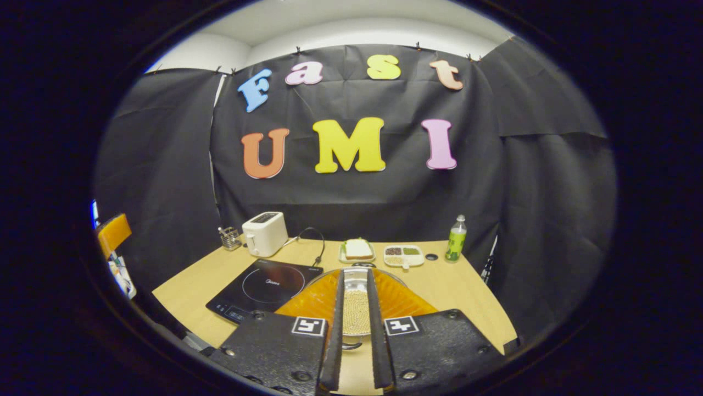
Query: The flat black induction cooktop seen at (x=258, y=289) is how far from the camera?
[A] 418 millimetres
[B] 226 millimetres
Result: A
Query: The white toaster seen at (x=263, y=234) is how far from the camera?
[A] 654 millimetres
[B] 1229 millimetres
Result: A
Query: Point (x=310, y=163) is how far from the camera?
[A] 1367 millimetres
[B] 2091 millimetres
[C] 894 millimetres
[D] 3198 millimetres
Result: C
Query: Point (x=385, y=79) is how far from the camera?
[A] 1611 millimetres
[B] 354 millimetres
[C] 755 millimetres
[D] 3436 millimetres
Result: C
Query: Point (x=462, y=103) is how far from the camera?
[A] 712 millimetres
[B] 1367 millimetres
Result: A
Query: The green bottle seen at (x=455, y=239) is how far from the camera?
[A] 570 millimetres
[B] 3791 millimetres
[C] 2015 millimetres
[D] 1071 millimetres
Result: A
